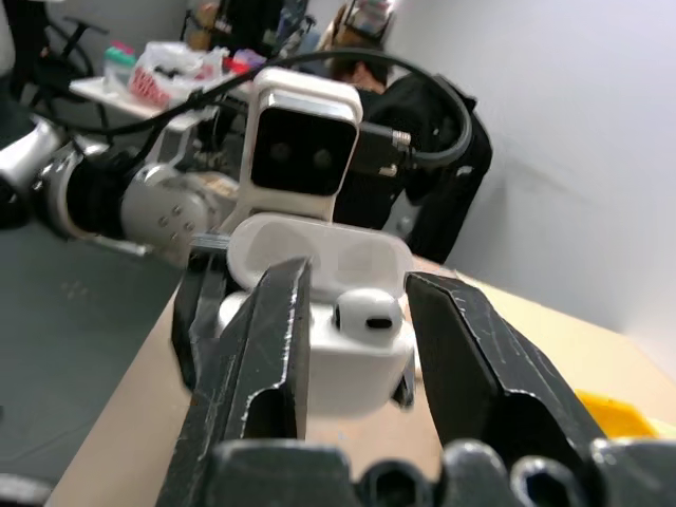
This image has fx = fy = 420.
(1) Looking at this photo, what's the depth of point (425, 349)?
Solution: 8.6 centimetres
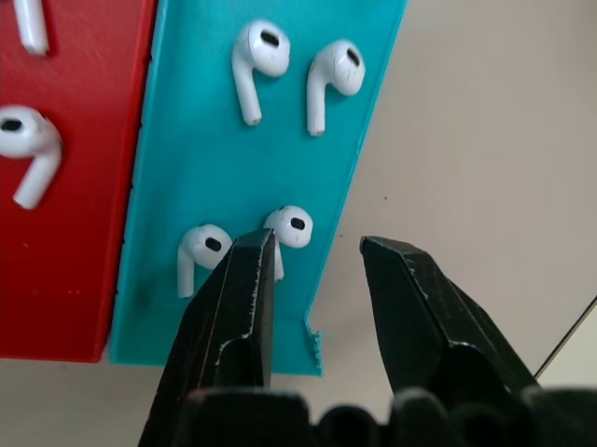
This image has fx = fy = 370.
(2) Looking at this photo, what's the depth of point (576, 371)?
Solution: 20.8 centimetres
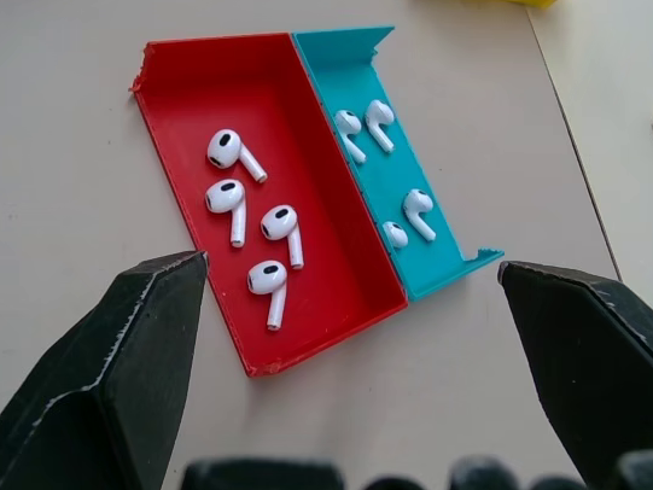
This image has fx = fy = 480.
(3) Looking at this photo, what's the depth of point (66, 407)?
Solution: 5.6 centimetres
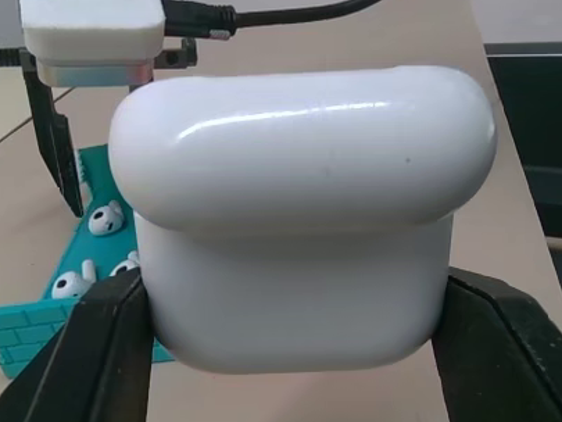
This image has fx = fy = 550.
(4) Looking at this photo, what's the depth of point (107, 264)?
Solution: 24.7 centimetres
